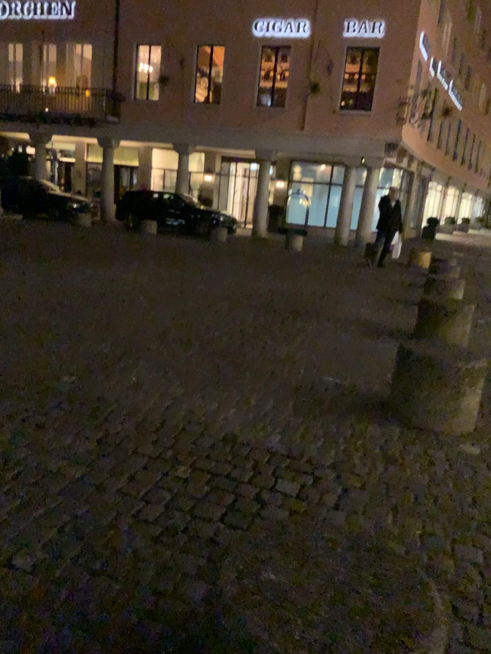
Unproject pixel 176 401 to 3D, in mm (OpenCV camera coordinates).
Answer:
(-375, 449, 3014)

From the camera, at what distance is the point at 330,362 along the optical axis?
13.3ft

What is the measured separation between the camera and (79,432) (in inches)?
100

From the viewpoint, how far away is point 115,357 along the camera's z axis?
11.8 ft

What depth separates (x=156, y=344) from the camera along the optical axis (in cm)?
403

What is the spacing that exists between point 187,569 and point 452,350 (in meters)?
1.99

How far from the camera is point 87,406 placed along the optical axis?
282 centimetres

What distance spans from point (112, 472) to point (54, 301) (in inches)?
114

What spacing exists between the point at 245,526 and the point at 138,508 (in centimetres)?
69

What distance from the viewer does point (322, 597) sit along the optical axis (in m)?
1.11

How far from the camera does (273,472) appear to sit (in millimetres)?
2367

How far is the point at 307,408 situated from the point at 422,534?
1202mm

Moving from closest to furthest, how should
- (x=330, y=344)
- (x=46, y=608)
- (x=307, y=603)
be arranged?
(x=307, y=603) → (x=46, y=608) → (x=330, y=344)

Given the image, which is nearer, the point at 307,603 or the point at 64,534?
the point at 307,603

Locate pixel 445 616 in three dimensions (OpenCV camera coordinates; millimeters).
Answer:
(407, 602, 1111)

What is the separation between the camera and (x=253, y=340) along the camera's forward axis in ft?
14.6

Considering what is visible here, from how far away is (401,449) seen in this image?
276 centimetres

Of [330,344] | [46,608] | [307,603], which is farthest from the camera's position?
[330,344]

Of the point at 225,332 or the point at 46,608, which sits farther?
the point at 225,332

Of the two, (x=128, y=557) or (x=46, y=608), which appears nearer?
(x=46, y=608)

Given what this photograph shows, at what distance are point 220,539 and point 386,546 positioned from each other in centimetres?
40

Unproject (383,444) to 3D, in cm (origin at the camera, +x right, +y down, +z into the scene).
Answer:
(71, 64, 279)

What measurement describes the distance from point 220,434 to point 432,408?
122 centimetres
